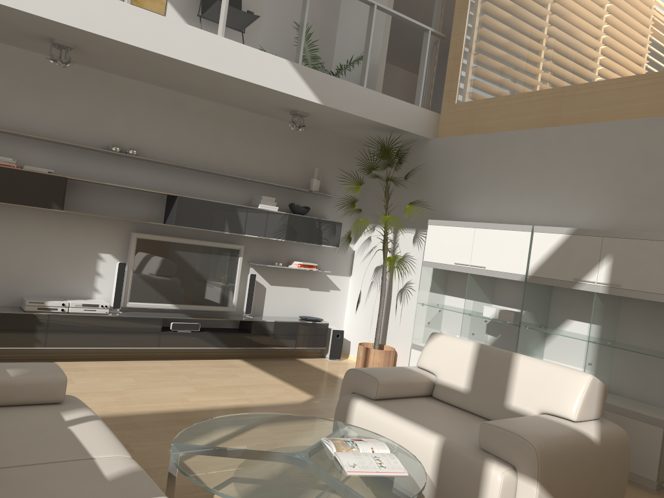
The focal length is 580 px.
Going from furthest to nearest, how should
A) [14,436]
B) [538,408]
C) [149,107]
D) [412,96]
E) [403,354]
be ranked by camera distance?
[412,96] → [403,354] → [149,107] → [538,408] → [14,436]

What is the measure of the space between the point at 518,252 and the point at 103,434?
142 inches

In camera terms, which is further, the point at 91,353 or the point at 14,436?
the point at 91,353

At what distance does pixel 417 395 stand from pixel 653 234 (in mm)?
2008

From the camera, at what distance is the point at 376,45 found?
24.5 feet

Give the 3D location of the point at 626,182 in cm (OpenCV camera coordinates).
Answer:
(237, -53, 462)

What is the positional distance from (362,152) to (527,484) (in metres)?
5.13

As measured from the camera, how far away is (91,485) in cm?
201

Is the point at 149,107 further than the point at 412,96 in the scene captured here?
No

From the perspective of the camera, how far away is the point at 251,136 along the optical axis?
20.8 feet

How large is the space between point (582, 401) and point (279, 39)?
616 centimetres

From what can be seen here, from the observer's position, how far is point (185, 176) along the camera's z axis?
19.4 feet

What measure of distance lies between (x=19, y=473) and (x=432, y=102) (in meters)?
10.8

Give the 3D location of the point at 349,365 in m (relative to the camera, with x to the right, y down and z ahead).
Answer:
(0.21, 1.37, 6.76)

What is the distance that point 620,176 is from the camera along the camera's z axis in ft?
15.3

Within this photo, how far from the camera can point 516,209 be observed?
17.8 feet

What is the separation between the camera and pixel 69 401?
2.87 metres

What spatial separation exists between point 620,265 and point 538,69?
227 cm

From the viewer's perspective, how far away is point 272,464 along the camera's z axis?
255 cm

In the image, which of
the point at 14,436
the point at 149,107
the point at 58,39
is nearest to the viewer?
the point at 14,436

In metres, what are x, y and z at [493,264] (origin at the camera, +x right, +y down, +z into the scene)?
(1.43, 0.14, 5.10)

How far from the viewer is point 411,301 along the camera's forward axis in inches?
253

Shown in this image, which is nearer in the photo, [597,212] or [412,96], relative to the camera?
[597,212]
